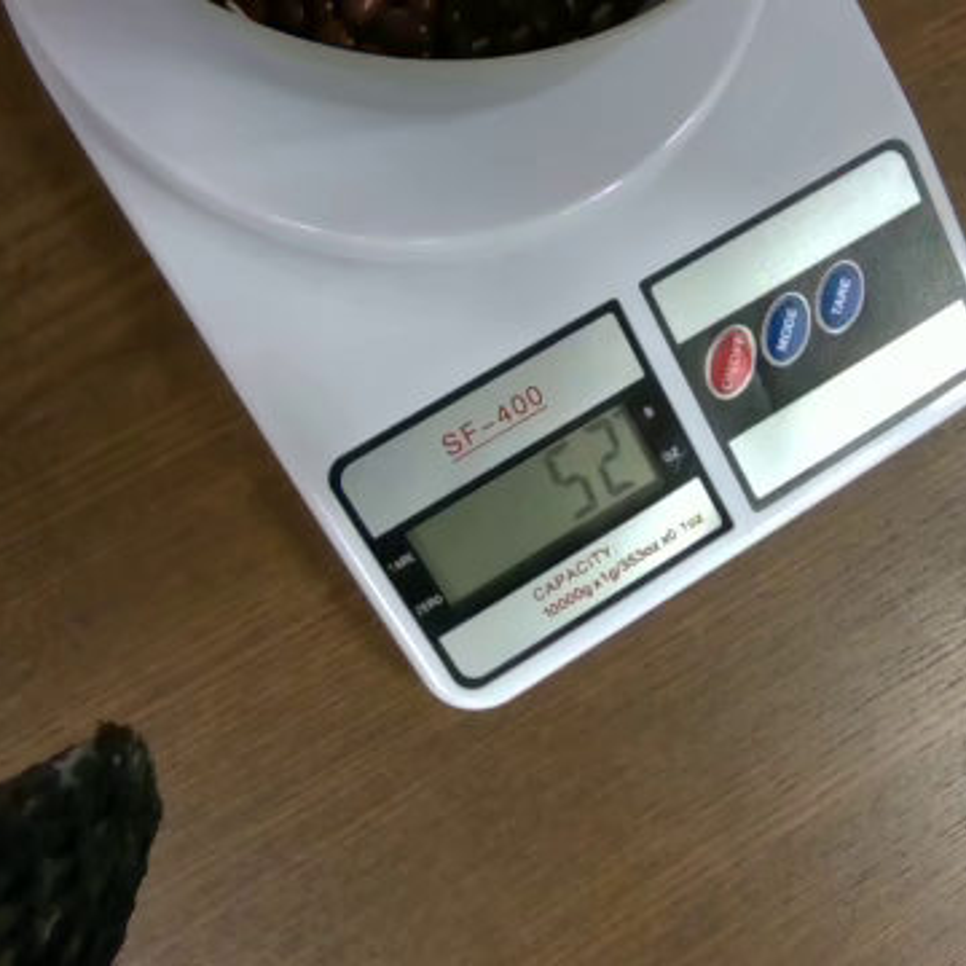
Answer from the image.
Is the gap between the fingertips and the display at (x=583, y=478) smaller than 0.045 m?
no

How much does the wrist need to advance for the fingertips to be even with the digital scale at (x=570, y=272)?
0.105 m

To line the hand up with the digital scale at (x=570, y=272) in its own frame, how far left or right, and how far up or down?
left 0.002 m, then up 0.034 m

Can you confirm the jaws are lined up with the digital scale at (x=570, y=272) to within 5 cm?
yes

